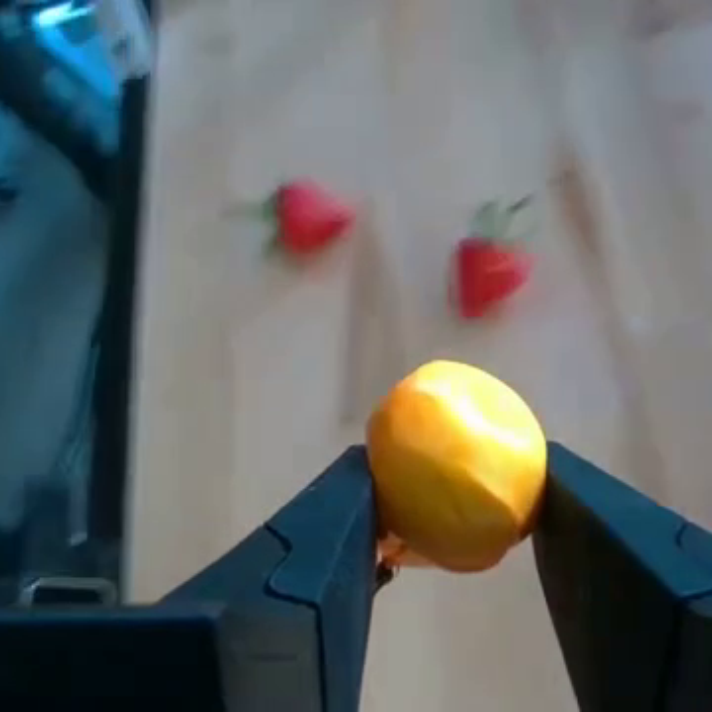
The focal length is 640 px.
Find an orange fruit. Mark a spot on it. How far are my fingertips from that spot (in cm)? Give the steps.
Where the fingertips would meet: pixel (462, 464), depth ≈ 10.9 cm
Orange fruit: pixel (455, 469), depth ≈ 8.8 cm
Ahead = object depth - fingertip depth = 8.8 - 10.9 = -2.1 cm
Right of the fingertips ≈ -0.3 cm
Down from the fingertips ≈ -0.3 cm
Distance = √(ahead² + right² + down²) = √((-2.1)² + (-0.3)² + (-0.3)²) = 2.1 cm
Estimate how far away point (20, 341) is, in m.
1.374
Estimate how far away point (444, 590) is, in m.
0.238
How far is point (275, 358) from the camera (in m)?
0.290
